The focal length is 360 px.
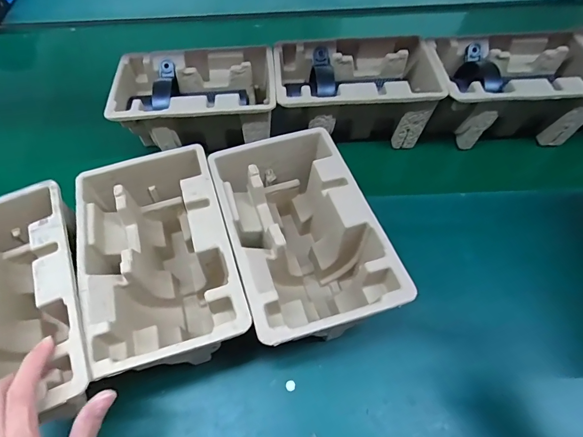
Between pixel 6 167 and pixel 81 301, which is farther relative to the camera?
pixel 6 167

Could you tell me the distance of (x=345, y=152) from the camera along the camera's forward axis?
59.4cm

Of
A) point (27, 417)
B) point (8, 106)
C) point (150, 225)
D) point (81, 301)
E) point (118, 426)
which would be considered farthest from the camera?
point (8, 106)

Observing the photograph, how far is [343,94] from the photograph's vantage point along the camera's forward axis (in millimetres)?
480

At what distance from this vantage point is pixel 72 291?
306mm

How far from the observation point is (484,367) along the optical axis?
42.6 centimetres

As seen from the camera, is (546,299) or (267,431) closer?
(267,431)

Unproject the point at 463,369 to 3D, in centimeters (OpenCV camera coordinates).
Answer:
(19.3, 17.1, 42.5)

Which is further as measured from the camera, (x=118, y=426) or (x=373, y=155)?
(x=373, y=155)

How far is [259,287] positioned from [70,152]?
1.62 metres

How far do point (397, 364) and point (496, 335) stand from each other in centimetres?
12.9

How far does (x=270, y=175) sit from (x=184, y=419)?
289 mm

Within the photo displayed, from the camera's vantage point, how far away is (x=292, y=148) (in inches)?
17.21

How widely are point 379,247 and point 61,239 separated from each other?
30.3cm

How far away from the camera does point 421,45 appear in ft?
1.76

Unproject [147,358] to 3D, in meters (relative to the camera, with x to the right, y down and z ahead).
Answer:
(-0.117, 0.114, 0.286)

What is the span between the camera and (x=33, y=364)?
0.26 m

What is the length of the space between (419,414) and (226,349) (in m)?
0.21

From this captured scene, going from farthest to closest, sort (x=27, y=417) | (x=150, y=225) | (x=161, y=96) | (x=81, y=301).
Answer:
1. (x=161, y=96)
2. (x=150, y=225)
3. (x=81, y=301)
4. (x=27, y=417)

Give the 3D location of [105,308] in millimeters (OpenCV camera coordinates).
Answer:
(-167, 81, 312)

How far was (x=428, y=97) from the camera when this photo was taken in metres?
0.48

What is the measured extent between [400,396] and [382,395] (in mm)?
21

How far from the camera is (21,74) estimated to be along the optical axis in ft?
4.48
